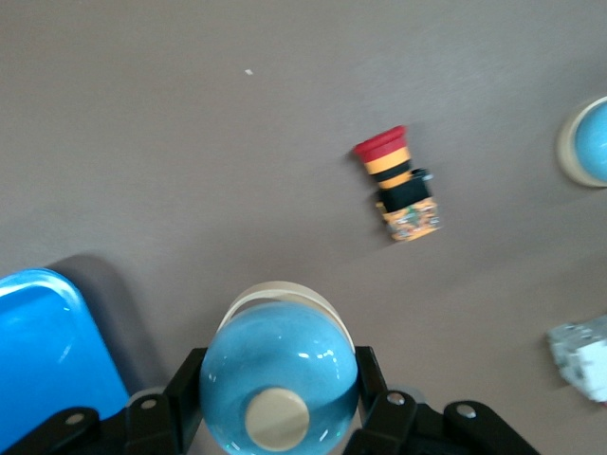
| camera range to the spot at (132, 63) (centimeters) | 27.6 |
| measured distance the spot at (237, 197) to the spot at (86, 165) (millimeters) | 122 |
